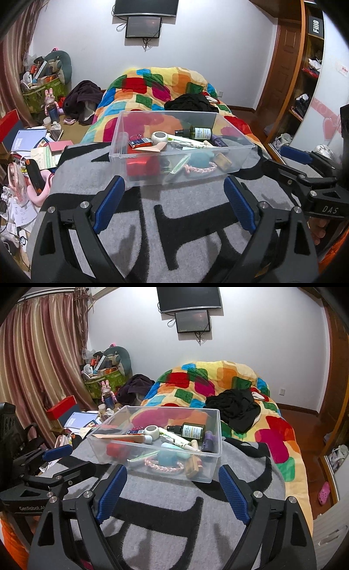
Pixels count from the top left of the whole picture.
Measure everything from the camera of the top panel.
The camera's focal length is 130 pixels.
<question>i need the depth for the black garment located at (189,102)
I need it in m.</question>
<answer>0.761 m.</answer>
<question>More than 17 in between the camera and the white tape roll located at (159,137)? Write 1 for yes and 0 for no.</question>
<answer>0</answer>
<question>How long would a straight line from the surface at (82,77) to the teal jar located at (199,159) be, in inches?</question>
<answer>73.8 in.</answer>
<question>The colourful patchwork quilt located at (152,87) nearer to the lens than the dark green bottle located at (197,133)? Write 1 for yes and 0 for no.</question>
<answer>0</answer>
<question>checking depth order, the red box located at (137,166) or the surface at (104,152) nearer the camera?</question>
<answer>The red box located at (137,166).</answer>
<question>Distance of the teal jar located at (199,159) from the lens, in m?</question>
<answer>0.206 m.</answer>
